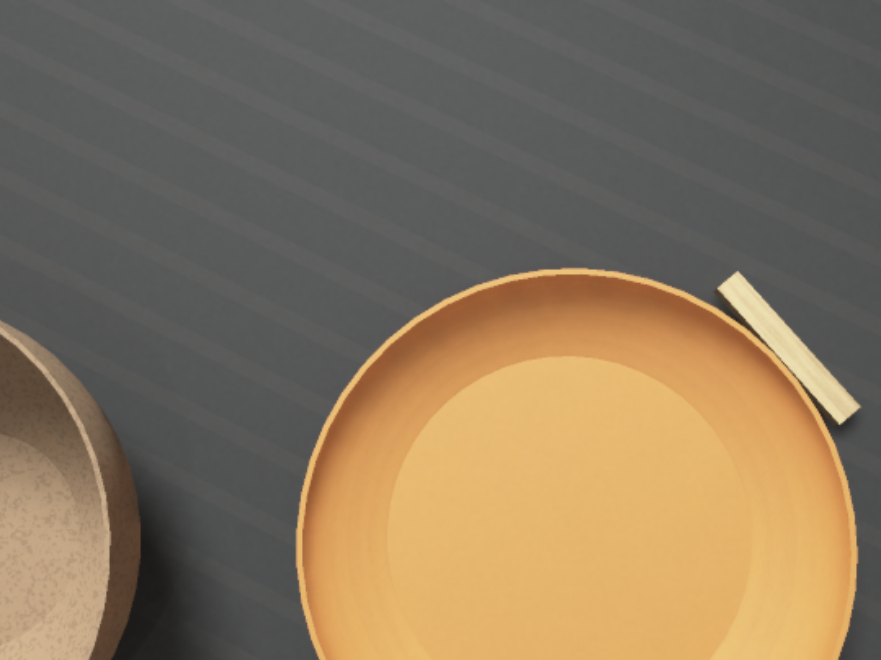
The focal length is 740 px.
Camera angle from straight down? About 11 deg.
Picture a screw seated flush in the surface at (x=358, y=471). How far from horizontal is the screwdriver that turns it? About 59 deg.
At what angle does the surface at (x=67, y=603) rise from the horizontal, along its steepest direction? About 29 deg.
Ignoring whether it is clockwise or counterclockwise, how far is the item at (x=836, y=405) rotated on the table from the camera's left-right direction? About 50 deg.
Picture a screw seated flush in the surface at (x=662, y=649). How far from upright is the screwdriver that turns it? About 0 deg.
